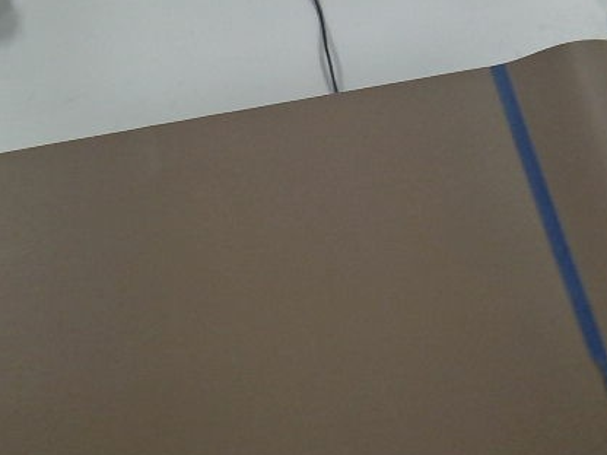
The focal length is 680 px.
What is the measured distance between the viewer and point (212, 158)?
0.44 metres

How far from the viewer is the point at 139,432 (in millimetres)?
381

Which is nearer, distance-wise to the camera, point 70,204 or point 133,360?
point 133,360

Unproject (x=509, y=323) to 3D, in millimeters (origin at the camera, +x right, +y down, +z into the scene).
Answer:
(118, 55, 385)

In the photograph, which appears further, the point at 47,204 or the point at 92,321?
the point at 47,204

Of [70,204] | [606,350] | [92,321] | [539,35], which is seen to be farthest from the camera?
[539,35]

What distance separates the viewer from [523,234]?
40.2 cm

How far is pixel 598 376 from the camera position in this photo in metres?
0.37

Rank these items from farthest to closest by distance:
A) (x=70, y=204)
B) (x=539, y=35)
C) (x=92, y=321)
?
1. (x=539, y=35)
2. (x=70, y=204)
3. (x=92, y=321)

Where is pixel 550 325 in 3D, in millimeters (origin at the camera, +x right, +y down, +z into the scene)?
(141, 56, 382)

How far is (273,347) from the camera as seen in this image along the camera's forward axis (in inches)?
15.40

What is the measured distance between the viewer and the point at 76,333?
403mm

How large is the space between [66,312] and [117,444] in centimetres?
8.4

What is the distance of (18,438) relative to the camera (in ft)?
1.26

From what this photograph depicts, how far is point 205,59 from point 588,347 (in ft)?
1.27

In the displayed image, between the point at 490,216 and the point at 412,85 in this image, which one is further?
the point at 412,85

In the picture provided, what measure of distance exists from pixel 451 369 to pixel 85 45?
0.43 metres

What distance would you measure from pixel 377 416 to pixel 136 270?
0.17 metres

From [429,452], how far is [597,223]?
16.8cm

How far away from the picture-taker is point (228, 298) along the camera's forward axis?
403mm

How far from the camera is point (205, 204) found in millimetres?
425

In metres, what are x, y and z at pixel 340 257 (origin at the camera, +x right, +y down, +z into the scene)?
(0.022, 0.018, 0.406)

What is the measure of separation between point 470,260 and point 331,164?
0.10 m
